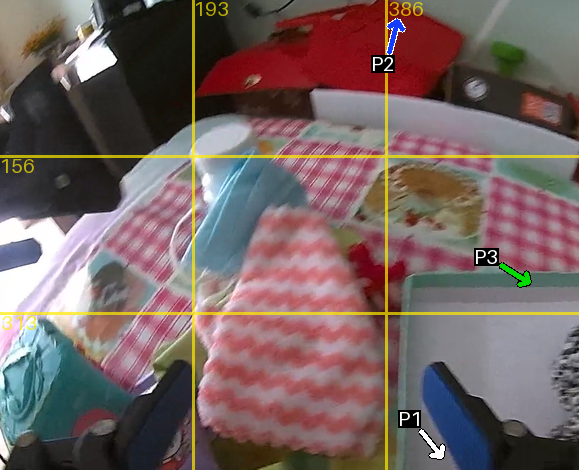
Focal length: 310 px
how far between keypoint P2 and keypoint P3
20.0 inches
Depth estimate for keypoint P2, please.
17.5 inches
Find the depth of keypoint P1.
4.9 inches
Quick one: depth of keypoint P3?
6.5 inches
